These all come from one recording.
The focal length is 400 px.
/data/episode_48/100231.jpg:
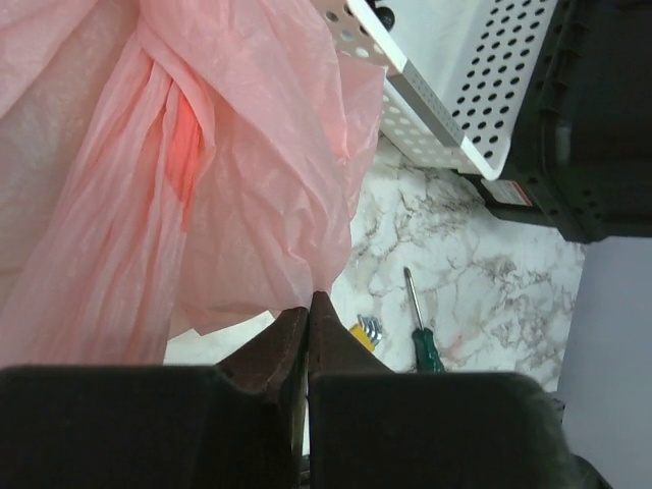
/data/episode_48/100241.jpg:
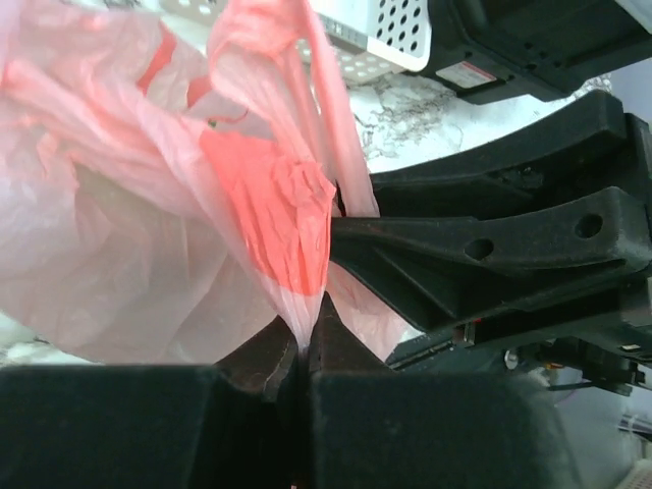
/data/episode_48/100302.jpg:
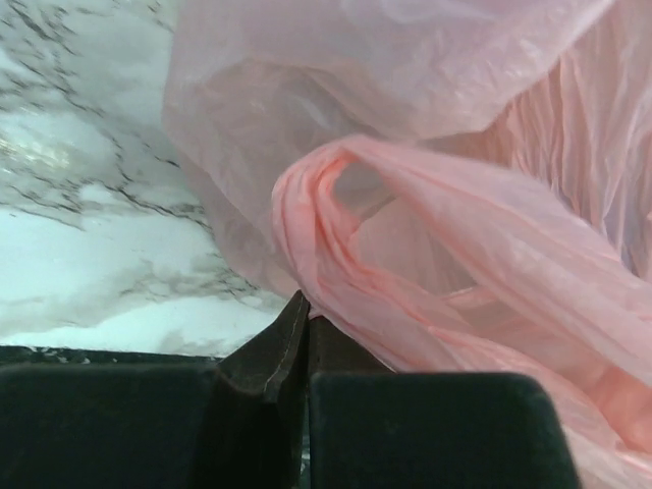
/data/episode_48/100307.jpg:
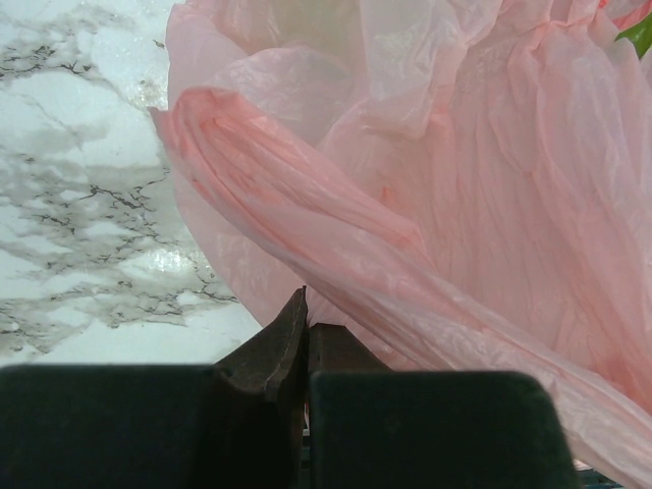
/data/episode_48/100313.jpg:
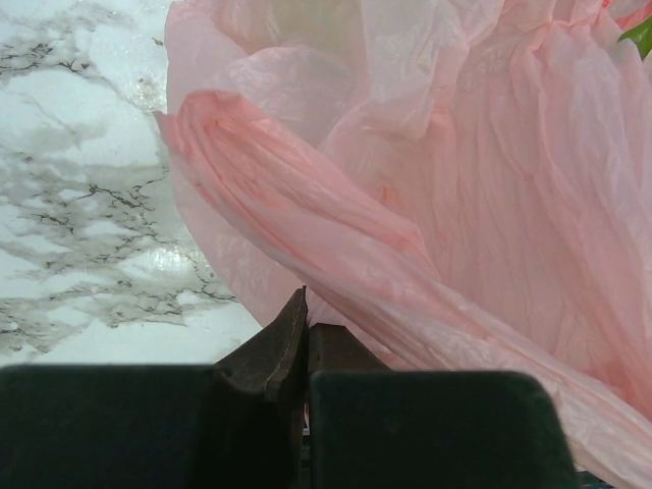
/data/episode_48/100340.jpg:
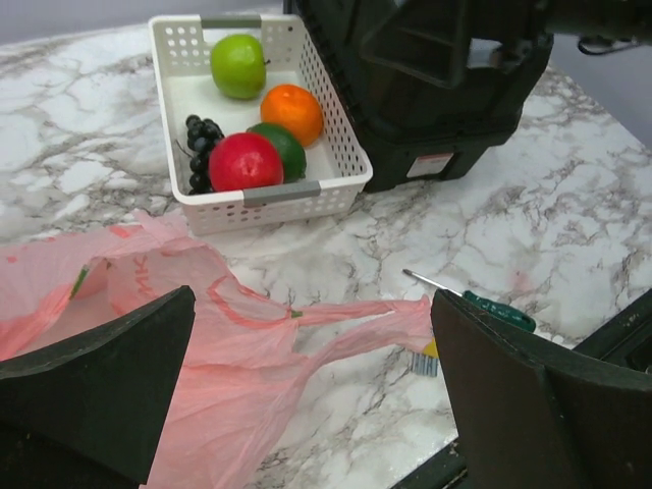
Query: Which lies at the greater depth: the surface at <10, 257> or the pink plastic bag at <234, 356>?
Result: Probably the pink plastic bag at <234, 356>.
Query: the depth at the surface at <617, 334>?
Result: The camera is 490 mm from the surface at <617, 334>.
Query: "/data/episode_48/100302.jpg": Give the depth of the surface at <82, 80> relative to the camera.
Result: It's roughly 165 mm from the lens.
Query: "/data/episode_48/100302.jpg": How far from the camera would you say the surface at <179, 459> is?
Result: The surface at <179, 459> sits about 30 mm away.
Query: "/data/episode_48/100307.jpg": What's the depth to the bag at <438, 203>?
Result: Approximately 241 mm.
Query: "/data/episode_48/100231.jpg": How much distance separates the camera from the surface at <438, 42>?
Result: That's 378 mm.
